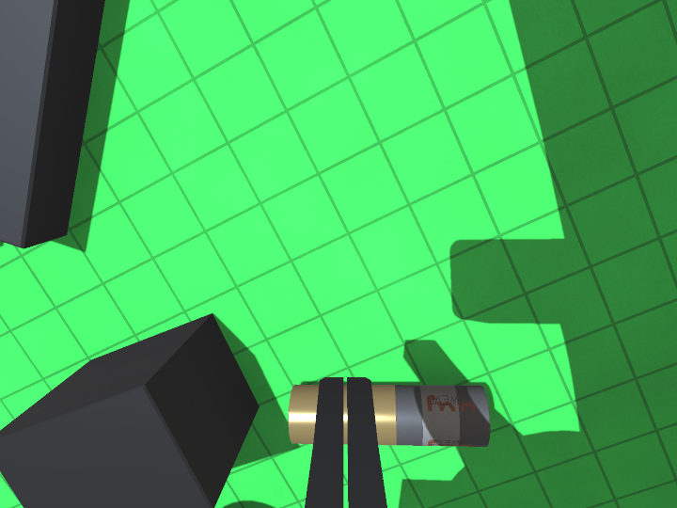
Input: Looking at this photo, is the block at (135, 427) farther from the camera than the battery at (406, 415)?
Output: No
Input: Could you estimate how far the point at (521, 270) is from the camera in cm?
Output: 16.5 cm
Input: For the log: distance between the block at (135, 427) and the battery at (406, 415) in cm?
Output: 8.6 cm
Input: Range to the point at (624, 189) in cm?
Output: 15.6 cm
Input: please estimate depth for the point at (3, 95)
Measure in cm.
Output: 14.2 cm
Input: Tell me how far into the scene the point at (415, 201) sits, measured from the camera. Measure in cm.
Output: 16.3 cm
